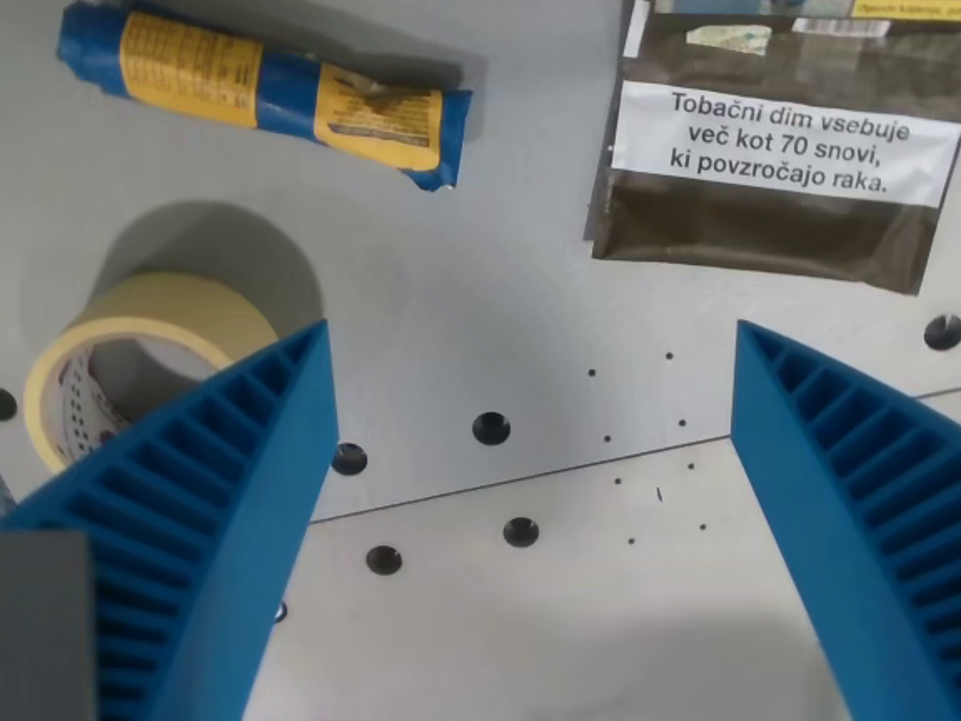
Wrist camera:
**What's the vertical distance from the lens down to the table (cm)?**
It's 41.2 centimeters up.

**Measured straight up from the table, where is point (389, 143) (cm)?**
It's 3.1 centimeters up.

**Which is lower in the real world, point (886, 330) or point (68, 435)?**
It's point (886, 330).

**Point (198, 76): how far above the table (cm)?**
Its height is 3.3 centimeters.

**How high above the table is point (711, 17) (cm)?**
Its height is 1.6 centimeters.

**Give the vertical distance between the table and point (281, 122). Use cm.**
It's 3.1 centimeters up.

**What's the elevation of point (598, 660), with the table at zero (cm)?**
Its height is 0.0 centimeters.

